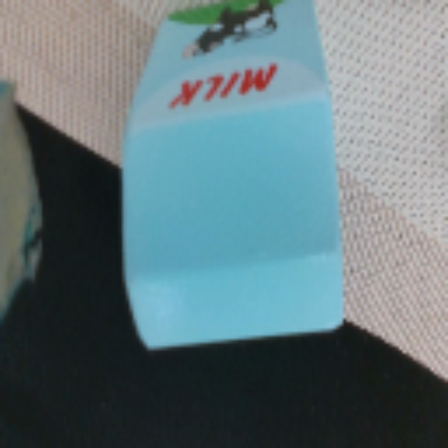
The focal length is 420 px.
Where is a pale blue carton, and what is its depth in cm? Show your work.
Location: (236, 201)
Endpoints: (125, 179), (335, 166)
Apparent size = √((335 - 125)² + (179 - 166)²) = 210 px
True size ≈ 4.3 cm
Distance = focal length · true size / apparent size = 420 · 4.3 / 210 = 8.6 cm
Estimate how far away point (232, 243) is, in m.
0.086
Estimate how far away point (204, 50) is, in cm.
10.5
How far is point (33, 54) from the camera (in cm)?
12.9
